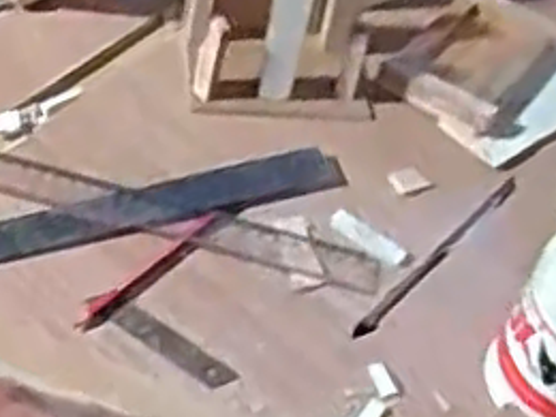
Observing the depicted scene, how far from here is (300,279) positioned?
71.2 centimetres

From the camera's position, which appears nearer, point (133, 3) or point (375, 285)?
point (375, 285)

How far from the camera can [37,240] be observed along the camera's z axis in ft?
2.277

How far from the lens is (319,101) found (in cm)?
80.2

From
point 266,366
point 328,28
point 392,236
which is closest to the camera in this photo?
point 266,366

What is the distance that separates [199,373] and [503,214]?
0.231 m

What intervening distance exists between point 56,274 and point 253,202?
0.431 ft

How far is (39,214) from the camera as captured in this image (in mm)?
706

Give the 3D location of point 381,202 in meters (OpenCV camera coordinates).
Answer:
(0.064, -0.004, 0.763)

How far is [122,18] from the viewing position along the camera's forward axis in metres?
0.828

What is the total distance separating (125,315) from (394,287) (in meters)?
0.162

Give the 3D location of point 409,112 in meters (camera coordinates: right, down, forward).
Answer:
(0.086, -0.064, 0.812)

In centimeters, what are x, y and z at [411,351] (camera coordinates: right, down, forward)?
(7.4, 8.0, 68.8)

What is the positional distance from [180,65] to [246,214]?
13.4cm

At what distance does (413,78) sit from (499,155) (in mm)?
76

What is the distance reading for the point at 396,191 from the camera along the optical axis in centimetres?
77.1

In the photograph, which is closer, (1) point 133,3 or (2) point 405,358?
(2) point 405,358

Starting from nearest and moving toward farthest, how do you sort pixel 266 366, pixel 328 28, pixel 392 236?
pixel 266 366 < pixel 392 236 < pixel 328 28

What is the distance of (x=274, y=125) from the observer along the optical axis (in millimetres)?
780

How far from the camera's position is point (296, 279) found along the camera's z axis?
2.333 feet

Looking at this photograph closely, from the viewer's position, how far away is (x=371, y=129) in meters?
0.799

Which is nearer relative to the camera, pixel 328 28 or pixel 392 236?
pixel 392 236

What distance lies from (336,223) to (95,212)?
14.8cm
